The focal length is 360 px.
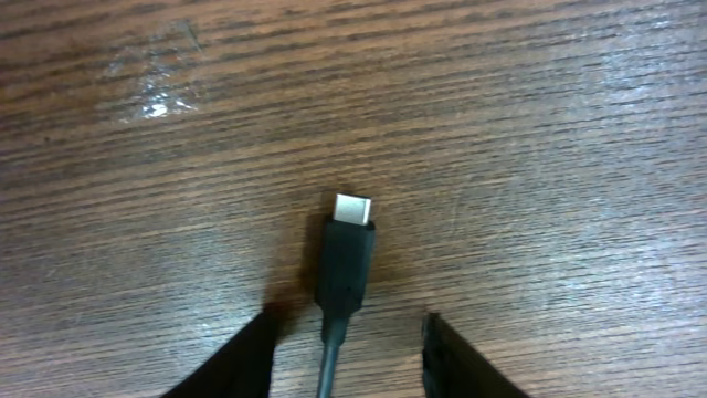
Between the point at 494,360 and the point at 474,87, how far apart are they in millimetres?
75

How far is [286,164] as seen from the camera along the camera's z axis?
8.2cm

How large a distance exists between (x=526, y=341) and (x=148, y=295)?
10.2cm

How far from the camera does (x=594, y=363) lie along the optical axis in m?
0.102

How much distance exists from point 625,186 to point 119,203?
0.121 meters

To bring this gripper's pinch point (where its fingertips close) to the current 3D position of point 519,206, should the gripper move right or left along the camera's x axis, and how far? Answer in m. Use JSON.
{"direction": "right", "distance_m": 0.041}

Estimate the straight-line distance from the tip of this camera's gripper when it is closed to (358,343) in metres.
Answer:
0.006

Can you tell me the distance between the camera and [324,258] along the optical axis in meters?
0.087

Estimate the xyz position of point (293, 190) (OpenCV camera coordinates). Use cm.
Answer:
(-1.3, -0.2, 8.4)

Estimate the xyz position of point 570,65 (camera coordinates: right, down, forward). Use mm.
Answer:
(47, -28, 76)

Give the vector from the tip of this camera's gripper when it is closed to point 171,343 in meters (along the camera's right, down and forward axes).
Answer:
(-0.048, 0.005, 0.002)

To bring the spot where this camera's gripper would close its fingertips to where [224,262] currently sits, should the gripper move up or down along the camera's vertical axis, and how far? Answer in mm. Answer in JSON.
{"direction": "up", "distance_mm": 19}

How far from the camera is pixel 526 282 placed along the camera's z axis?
0.305ft

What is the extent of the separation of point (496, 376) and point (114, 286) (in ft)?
0.299

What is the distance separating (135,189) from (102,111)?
1.8 cm

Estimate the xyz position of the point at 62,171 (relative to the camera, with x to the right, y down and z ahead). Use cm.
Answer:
(-6.6, -0.6, 8.2)

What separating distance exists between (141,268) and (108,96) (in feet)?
0.137

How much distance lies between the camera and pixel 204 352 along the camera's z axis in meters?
0.098

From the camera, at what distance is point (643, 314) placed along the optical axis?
9.7 cm

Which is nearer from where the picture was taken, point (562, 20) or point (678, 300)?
point (562, 20)

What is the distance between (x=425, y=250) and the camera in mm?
89

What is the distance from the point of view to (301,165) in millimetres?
82

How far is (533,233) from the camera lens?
8.9 cm
